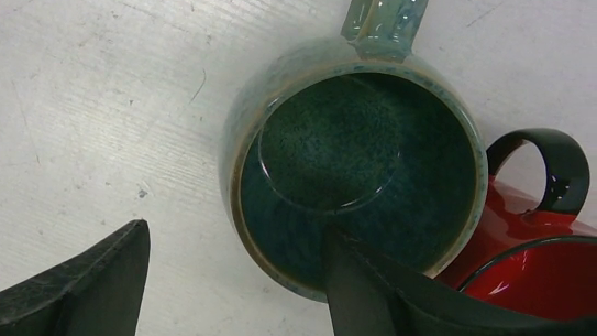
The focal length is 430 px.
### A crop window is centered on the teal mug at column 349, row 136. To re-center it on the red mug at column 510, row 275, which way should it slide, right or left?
right

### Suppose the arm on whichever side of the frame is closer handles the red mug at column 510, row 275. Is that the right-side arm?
yes

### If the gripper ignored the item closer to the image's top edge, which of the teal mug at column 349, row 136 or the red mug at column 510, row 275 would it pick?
the red mug

